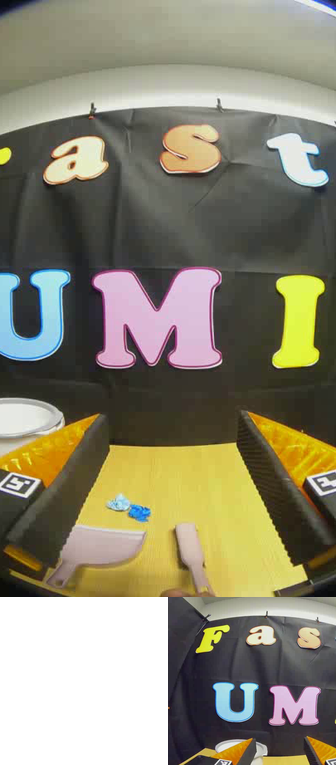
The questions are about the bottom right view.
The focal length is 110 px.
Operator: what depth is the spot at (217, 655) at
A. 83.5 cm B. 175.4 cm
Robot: A
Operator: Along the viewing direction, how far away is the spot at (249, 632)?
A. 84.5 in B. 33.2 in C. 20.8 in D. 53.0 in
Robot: B
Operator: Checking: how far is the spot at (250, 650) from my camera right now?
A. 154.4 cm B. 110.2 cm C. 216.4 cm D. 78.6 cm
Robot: D
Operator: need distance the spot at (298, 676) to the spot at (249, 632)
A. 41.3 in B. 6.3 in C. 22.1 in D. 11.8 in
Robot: C
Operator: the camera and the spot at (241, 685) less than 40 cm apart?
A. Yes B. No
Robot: B
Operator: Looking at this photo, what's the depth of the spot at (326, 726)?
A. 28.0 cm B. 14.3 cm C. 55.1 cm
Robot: C
